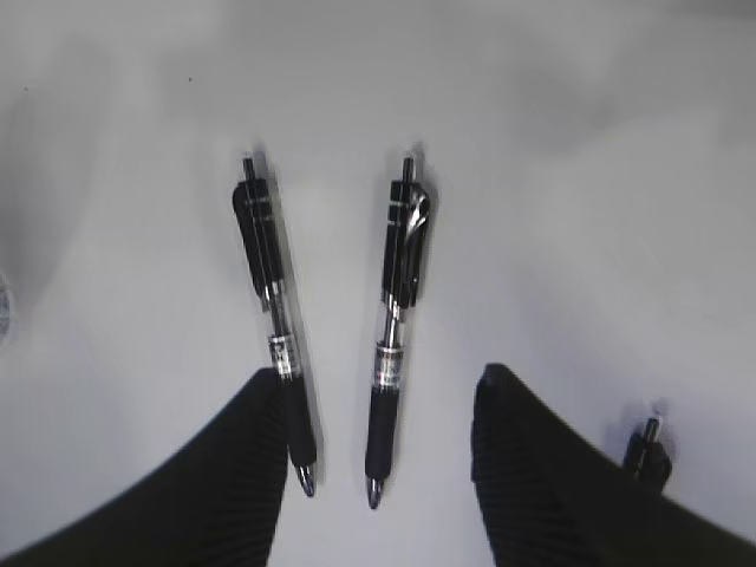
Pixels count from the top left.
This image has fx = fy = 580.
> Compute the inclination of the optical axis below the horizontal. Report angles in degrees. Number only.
70
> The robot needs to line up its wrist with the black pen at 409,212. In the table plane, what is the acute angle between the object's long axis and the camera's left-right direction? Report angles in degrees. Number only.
85
